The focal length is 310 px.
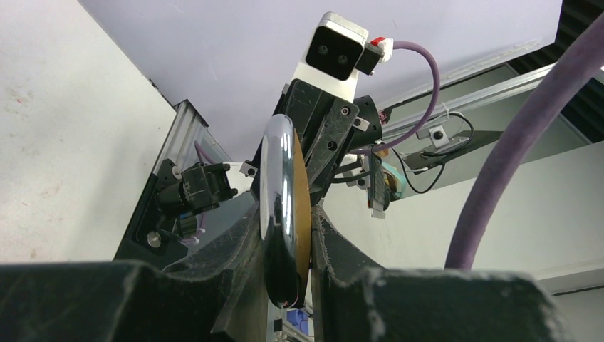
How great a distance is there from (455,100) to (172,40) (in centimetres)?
69.7

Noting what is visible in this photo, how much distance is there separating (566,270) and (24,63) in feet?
9.095

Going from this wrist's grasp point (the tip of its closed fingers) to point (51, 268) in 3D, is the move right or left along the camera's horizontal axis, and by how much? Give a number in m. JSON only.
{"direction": "left", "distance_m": 0.023}

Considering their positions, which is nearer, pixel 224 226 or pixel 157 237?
pixel 157 237

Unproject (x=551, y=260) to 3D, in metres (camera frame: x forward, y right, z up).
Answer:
(2.072, 1.712, -0.583)

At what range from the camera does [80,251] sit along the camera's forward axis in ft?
1.380

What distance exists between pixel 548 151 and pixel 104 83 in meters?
3.196

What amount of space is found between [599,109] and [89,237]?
3.383m

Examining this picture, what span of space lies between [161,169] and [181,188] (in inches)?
3.70

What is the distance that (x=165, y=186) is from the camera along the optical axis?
0.587 metres

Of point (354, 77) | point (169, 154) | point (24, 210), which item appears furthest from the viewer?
point (169, 154)

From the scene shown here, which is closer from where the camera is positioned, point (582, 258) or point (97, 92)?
point (97, 92)

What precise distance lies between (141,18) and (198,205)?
426mm

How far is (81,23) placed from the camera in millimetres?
547

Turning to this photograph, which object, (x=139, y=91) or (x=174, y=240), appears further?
(x=139, y=91)

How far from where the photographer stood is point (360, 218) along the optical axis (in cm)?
286.9

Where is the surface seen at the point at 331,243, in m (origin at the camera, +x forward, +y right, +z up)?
(0.093, 0.009, -0.021)

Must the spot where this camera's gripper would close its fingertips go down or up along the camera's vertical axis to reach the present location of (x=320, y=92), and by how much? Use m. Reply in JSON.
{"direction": "up", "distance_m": 0.083}

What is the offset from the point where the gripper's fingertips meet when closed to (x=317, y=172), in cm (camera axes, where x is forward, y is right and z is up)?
(7.7, 1.8, 1.8)

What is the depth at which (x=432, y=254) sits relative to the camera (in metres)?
2.438

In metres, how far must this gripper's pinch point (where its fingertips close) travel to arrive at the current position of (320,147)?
0.097

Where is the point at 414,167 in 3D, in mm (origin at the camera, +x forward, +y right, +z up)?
(733, 271, 18)

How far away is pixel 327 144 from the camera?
0.247m

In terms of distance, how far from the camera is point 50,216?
0.399 meters

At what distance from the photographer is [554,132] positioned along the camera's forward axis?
2.667 m

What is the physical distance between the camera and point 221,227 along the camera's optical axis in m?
0.749

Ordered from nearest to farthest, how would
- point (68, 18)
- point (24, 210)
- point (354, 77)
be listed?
1. point (354, 77)
2. point (24, 210)
3. point (68, 18)
